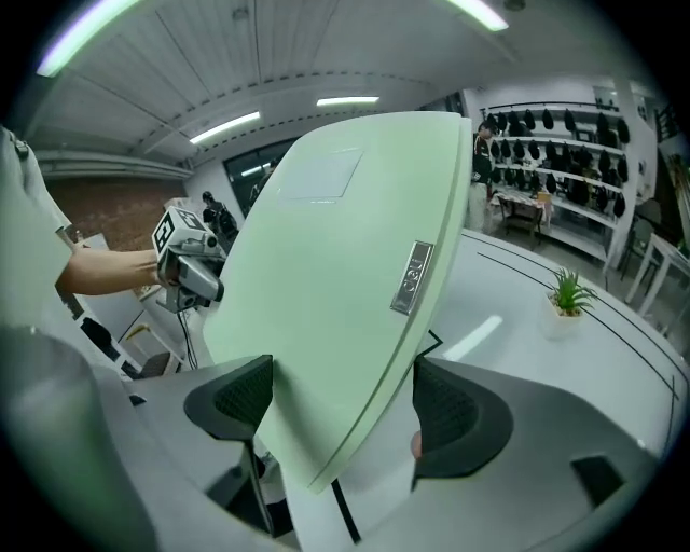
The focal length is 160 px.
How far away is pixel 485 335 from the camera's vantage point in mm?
170

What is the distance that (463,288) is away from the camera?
0.253m

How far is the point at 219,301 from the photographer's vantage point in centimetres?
17.5

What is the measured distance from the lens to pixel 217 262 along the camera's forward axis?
23.3 centimetres

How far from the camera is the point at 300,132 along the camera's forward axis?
3.405 m

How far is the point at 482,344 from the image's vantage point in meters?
0.163

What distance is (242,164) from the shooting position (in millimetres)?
3372

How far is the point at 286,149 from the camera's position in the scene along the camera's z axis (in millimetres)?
3701

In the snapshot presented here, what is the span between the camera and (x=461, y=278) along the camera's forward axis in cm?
27.4
